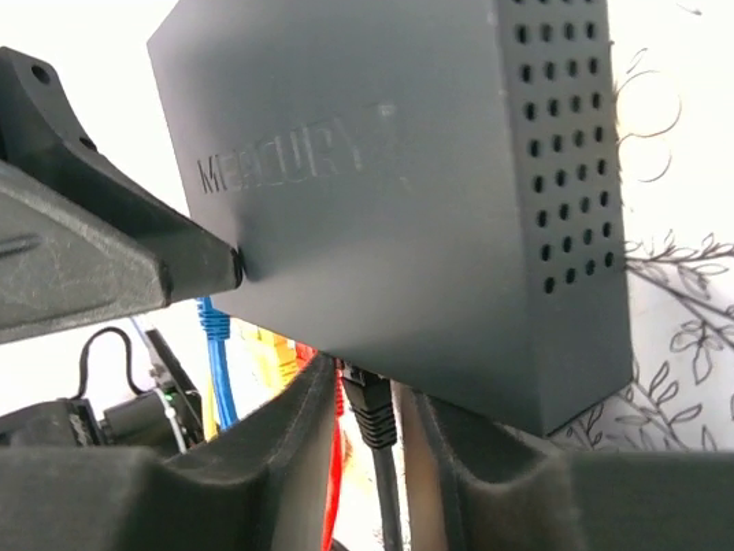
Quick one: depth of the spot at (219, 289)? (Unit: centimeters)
16.9
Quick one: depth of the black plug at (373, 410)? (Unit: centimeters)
14.8
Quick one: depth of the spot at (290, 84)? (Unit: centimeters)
11.7
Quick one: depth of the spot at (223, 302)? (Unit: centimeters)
19.8
